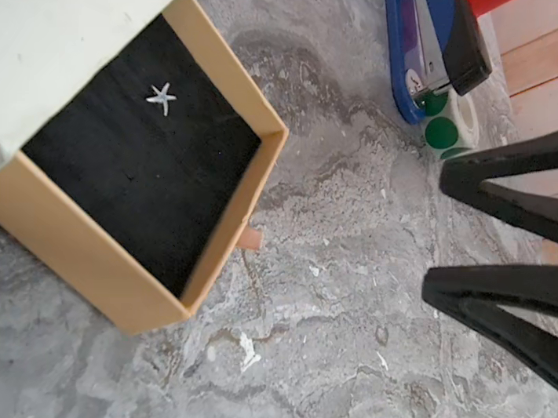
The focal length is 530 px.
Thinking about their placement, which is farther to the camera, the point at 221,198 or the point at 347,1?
the point at 347,1

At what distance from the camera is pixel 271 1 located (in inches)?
11.04

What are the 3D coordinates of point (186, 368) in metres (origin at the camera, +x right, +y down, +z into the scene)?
(-0.032, 0.052, 0.183)

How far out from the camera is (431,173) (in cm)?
38.6

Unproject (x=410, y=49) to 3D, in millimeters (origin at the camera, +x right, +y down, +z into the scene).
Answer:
(98, -109, 393)

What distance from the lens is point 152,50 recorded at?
0.18 m

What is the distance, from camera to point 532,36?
0.69m

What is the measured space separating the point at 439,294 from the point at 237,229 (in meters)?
0.07

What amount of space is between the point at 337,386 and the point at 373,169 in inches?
5.18

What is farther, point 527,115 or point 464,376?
point 527,115

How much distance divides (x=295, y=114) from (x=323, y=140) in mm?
24

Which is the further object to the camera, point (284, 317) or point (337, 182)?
point (337, 182)

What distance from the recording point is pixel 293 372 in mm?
222

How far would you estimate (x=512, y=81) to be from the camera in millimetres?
702

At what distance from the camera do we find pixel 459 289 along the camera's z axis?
166 millimetres

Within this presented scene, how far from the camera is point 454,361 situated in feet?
1.13

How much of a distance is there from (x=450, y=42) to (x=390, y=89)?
0.05 m
